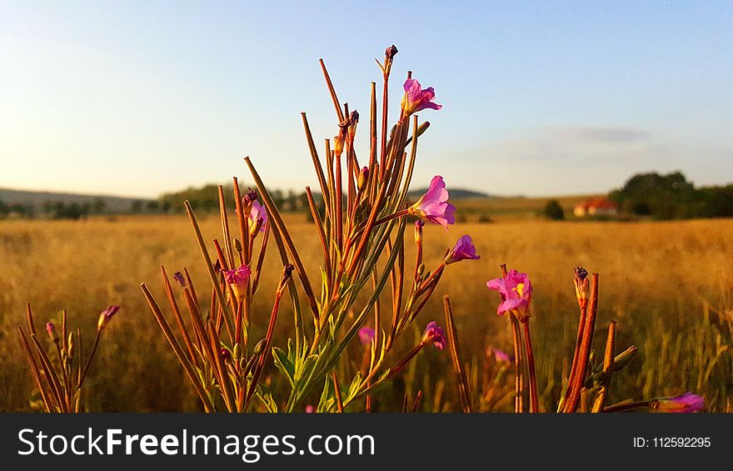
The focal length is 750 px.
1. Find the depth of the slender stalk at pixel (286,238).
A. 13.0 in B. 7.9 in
A.
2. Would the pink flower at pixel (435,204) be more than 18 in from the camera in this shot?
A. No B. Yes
A.
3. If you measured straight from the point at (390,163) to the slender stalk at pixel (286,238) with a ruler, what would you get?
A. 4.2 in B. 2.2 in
B.
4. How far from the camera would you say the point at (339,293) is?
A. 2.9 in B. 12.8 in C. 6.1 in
B.
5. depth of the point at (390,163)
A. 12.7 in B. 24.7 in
A.
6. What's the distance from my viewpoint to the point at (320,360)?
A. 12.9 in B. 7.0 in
A.
